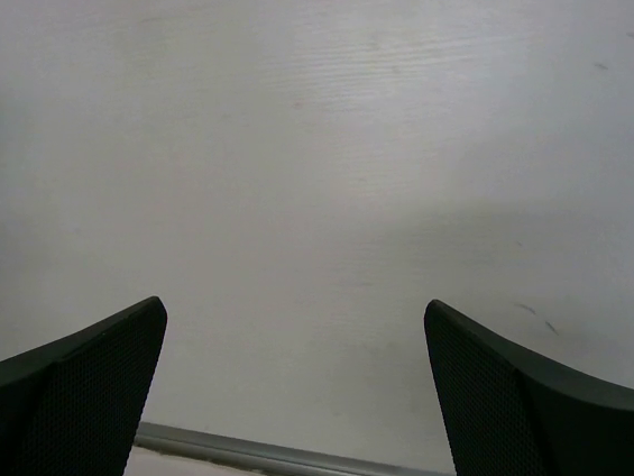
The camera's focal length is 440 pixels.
The surface at x=43, y=250 is how far from the surface at x=352, y=429? A rough figure will do.
Approx. 14 in
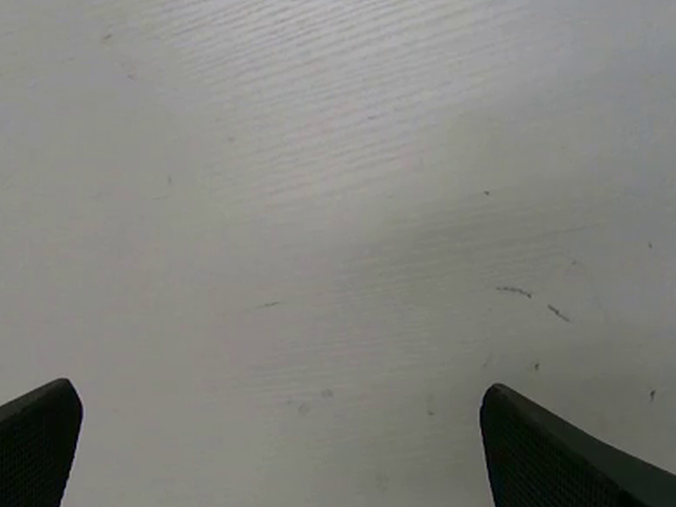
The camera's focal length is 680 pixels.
The surface at x=75, y=160 is how far from the surface at x=560, y=237? A rough figure will do.
Approx. 9 in
